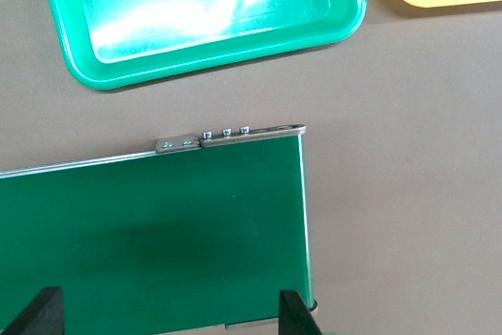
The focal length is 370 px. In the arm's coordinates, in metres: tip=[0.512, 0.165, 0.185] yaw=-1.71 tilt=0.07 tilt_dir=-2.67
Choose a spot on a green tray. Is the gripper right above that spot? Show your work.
Green tray: at (147, 6)
Spot straight below the gripper: (177, 215)
Gap right in the image ≈ -0.022 m
Gap up in the image ≈ 0.167 m
Image right, in the arm's axes = (cos(yaw), sin(yaw)) = (cos(-1.71), sin(-1.71)) = (-0.139, -0.990)
Image up, in the arm's axes = (-sin(yaw), cos(yaw)) = (0.990, -0.139)
Move = gap right × image right + gap up × image up = -0.022 × (-0.139, -0.990) + 0.167 × (0.990, -0.139) = (0.168, -0.001) m
Target = tip + move = (0.512, 0.165) + (0.168, -0.001) = (0.680, 0.164) m
Distance to move = √(0.168² + (-0.001)²) = 0.168 m
Lined up (within 0.02 m)? 0.168 ≥ 0.02, so no
